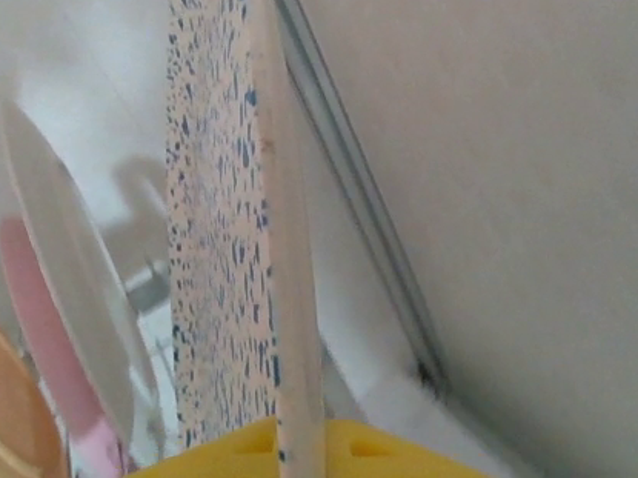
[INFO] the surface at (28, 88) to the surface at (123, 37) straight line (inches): 4
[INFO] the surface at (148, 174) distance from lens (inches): 23
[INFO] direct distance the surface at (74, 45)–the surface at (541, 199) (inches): 16
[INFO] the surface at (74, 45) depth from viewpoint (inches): 20
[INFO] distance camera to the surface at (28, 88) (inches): 20
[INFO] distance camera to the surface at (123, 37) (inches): 21
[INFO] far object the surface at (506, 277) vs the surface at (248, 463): surface at (506, 277)
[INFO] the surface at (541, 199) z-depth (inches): 17
